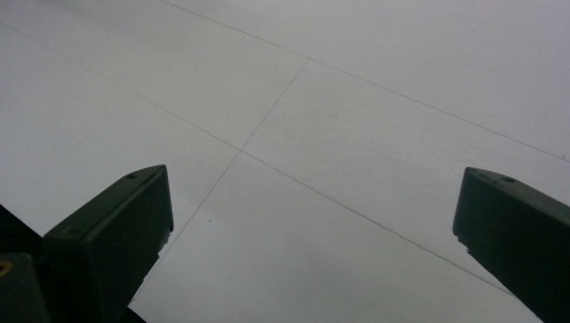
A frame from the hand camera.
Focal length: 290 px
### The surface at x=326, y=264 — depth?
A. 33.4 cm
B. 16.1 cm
B. 16.1 cm

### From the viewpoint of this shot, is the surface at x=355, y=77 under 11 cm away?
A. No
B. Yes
A. No

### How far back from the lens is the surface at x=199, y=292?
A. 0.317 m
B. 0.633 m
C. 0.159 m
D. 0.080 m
C. 0.159 m

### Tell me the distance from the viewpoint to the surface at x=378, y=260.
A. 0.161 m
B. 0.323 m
A. 0.161 m

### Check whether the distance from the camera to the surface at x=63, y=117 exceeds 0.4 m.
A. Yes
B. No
B. No

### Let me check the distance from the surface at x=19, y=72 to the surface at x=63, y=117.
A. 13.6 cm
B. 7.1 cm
B. 7.1 cm

